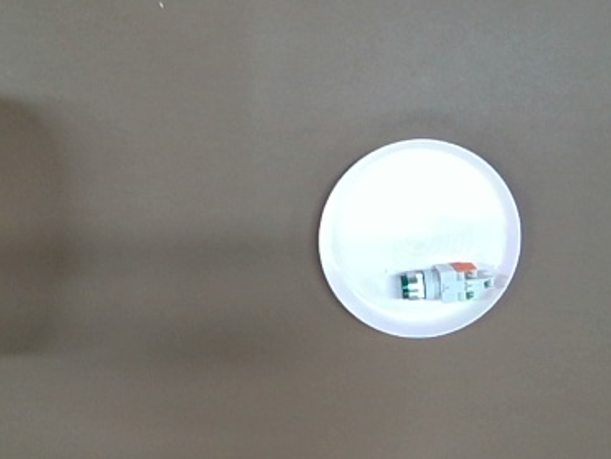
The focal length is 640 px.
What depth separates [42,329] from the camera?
0.633 m

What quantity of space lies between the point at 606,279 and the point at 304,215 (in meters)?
0.292

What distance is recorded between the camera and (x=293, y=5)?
0.585 metres

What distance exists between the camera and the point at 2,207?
61.9 cm

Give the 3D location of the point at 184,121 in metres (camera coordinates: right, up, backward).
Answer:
(-0.114, 0.101, -0.602)

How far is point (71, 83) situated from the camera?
23.67 inches

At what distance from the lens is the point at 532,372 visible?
61.9 centimetres

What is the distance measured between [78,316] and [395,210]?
32.9 cm

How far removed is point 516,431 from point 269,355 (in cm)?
25.5

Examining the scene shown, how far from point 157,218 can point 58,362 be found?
0.182 metres

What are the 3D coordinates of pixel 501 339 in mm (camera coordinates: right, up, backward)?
(189, -106, -616)

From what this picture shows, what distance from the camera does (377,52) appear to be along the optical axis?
58.8 cm

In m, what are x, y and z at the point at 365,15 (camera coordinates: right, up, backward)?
(0.054, 0.193, -0.584)

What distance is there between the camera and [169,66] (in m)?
0.596

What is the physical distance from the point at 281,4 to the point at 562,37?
254 mm

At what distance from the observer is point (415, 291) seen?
584 mm

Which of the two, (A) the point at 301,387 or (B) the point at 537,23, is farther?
(A) the point at 301,387

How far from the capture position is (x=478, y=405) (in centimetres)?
62.5

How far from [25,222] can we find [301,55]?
0.312 meters
